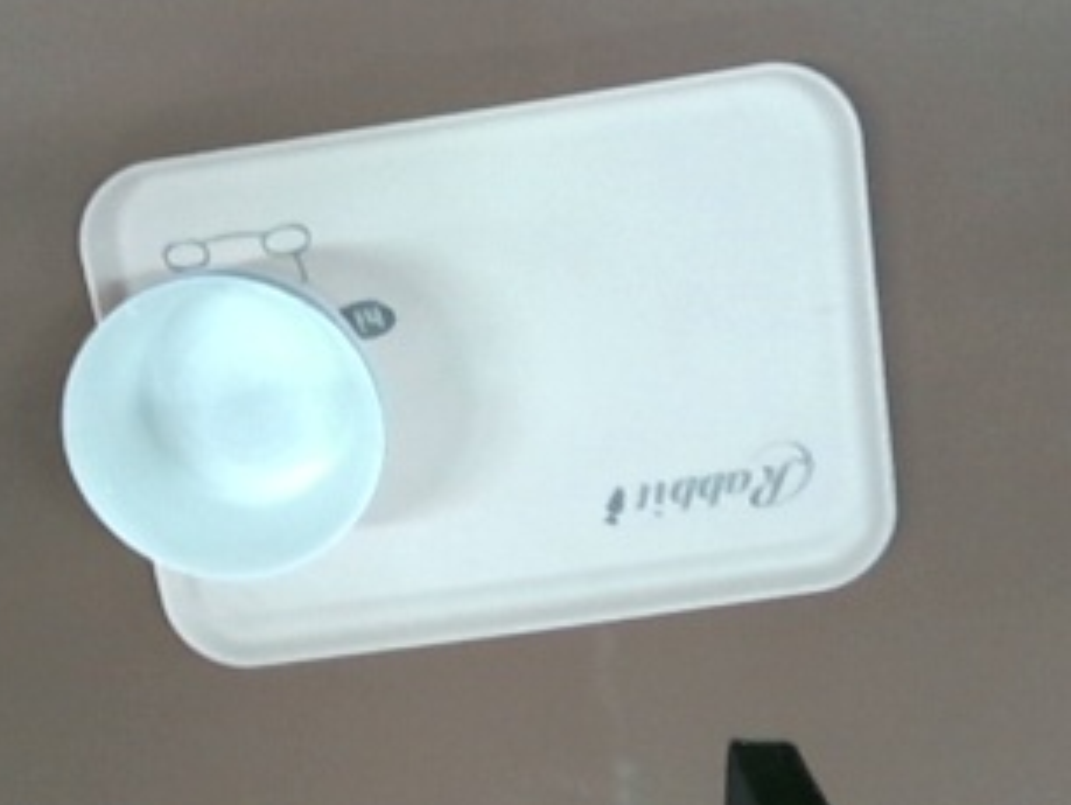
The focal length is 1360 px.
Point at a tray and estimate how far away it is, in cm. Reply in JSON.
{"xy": [687, 313], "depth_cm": 54.3}
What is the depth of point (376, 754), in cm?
60.0
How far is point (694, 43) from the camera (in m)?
0.52
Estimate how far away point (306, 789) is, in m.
0.61
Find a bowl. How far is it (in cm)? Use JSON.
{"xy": [218, 428], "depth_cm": 54.7}
